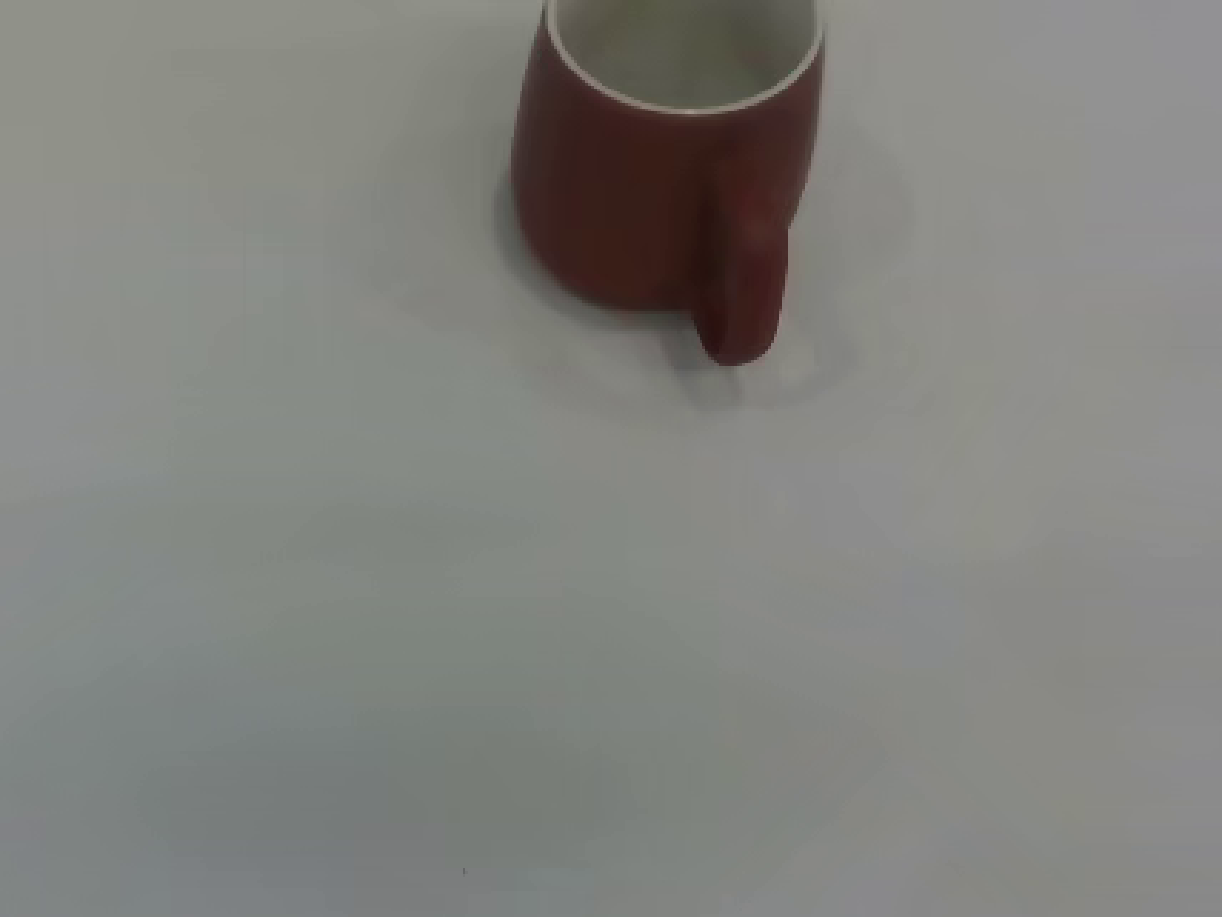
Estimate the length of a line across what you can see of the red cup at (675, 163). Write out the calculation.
Real size ≈ 9.2 cm
Endpoints: (514, 132), (800, 188)
Size in pixels = √((800 - 514)² + (188 - 132)²) = 291 px
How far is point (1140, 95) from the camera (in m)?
0.614
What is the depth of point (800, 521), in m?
0.547
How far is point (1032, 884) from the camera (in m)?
0.497
